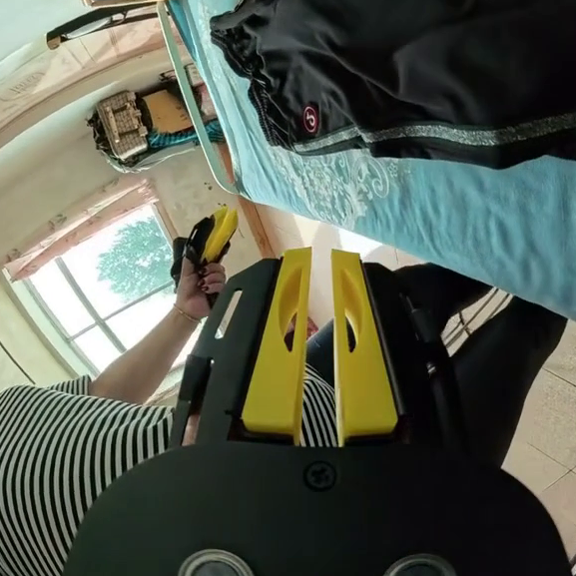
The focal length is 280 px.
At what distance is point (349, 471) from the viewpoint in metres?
0.048

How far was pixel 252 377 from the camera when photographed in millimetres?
74

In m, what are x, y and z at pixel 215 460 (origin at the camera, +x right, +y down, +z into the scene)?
(-0.016, 0.035, 0.051)

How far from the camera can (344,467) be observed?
1.91 inches

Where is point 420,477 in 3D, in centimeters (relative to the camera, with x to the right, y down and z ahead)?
(2.5, 3.8, 4.4)

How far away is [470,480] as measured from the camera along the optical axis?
0.136 feet

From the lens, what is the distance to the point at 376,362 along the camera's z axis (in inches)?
2.92

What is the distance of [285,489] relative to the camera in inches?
1.82

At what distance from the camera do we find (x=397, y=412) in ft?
0.205

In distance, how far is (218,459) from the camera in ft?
0.169

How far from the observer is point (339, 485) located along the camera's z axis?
0.046m

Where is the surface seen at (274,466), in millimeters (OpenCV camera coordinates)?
(-4, 36, 50)

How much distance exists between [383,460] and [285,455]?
2.0cm

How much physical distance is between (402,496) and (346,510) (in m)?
0.011
